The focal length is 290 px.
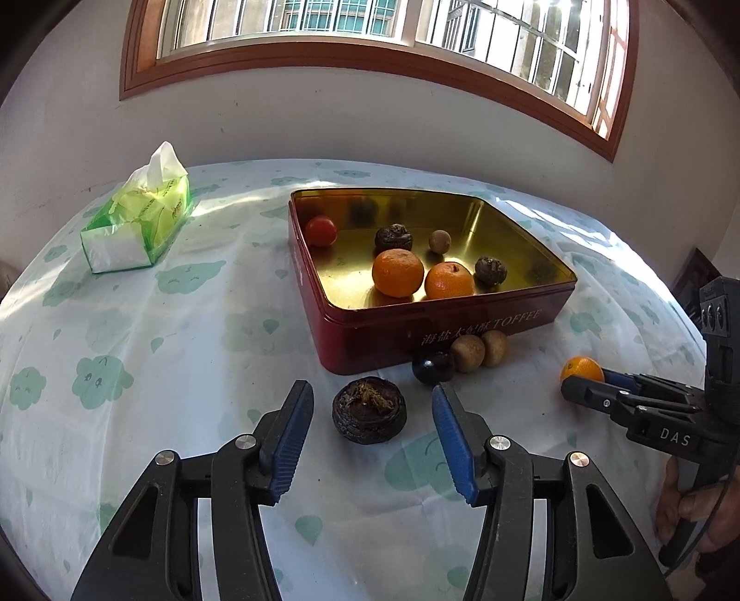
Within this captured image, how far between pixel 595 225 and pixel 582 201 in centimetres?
23.1

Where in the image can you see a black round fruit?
[433, 368]

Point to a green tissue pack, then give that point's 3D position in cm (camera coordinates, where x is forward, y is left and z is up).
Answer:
[139, 222], at (18.7, 21.4, 8.4)

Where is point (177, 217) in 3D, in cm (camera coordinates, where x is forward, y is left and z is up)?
(25.2, 21.8, 10.8)

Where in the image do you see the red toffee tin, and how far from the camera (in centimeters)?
(440, 324), 16.5 centimeters

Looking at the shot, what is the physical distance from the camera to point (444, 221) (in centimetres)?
33.5

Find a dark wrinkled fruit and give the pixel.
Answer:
(369,416)

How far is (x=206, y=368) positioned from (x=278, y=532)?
0.105 meters

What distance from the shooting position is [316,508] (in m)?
0.107

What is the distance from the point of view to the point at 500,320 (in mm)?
192

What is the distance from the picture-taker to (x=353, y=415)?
0.438ft

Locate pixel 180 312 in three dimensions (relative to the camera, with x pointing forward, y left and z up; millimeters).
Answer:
(180, 145, 1)

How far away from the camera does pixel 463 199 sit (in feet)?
1.047

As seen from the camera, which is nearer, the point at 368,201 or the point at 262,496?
the point at 262,496

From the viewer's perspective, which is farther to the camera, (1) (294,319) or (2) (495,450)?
(1) (294,319)

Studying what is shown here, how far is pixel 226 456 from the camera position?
0.066m

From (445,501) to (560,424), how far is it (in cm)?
10.4

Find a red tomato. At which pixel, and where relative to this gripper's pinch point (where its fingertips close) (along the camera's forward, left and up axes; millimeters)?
(320, 230), offset (123, 47, 112)

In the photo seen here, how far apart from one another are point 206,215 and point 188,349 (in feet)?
0.710

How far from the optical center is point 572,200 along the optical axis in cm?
74.4

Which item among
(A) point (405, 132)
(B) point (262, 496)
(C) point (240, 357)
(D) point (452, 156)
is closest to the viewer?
(B) point (262, 496)

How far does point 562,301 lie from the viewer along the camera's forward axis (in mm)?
219
